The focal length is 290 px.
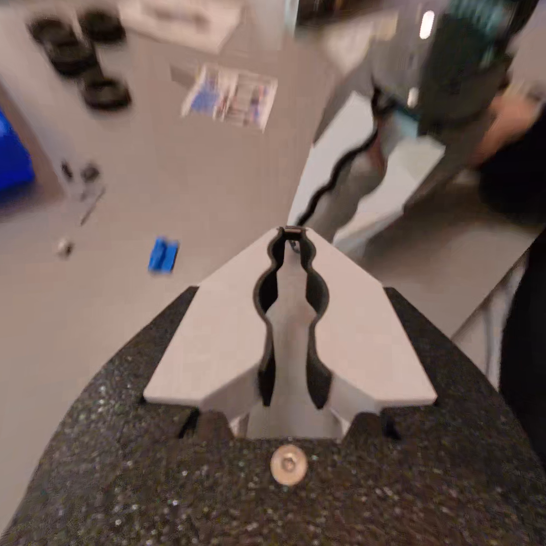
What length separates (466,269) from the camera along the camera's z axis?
0.234 m

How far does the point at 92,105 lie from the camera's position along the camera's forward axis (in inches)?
10.84

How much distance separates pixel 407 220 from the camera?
0.253m

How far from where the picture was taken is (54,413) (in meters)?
0.170

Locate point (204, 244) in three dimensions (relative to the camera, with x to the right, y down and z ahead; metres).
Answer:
(-0.051, -0.023, 0.226)

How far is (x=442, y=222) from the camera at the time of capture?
0.837ft

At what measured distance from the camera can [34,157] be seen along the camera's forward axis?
9.86 inches

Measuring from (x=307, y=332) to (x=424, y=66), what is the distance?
0.178 metres

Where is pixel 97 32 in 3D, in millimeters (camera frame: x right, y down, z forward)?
(-186, -257, 316)

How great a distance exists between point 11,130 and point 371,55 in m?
0.234

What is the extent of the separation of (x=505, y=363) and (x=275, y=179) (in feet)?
0.854

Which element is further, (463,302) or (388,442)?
(463,302)

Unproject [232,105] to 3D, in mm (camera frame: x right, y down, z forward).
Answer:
(-41, -175, 303)

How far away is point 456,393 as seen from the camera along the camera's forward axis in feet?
0.210

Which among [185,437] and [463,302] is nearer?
[185,437]

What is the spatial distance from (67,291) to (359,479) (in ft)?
0.702

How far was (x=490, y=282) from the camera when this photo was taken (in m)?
0.230

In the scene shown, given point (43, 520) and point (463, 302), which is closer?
point (43, 520)

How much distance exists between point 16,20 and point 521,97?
1.675 feet

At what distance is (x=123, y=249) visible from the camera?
0.219 metres

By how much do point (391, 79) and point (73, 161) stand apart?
0.826ft
